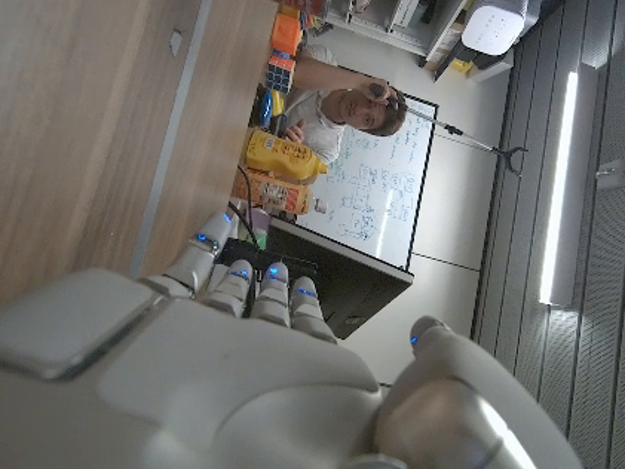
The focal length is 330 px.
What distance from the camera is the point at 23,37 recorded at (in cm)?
13.1

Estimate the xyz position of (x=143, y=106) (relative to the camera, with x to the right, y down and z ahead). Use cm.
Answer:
(-10.8, -7.6, 22.3)

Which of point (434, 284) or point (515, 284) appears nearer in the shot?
point (515, 284)

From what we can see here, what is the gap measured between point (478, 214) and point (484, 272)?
1.307ft

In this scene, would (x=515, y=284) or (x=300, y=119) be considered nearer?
(x=300, y=119)

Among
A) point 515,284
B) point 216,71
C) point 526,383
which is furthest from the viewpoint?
point 515,284

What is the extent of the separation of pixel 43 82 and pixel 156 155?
11.2cm

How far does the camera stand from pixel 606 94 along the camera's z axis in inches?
63.79

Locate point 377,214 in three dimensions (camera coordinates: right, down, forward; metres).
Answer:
(0.417, -0.114, 2.038)

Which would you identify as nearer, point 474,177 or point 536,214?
point 536,214

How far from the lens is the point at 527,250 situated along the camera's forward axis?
1906 millimetres

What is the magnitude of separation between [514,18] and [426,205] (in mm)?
1106

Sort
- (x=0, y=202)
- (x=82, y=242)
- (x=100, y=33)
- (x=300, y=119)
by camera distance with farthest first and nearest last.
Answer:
(x=300, y=119)
(x=82, y=242)
(x=100, y=33)
(x=0, y=202)

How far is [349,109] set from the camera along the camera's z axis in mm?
1329

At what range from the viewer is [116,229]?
22.2 cm

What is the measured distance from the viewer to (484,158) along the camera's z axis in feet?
7.90

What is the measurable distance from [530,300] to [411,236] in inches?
29.54

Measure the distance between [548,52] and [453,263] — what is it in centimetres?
146.6

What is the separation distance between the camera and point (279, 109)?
2.982 feet

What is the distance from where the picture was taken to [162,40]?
22.8 centimetres

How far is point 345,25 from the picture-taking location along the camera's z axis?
231.4 cm

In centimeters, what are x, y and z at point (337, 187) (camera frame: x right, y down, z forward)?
(16.4, -26.5, 203.1)

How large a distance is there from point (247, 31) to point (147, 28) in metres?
0.25
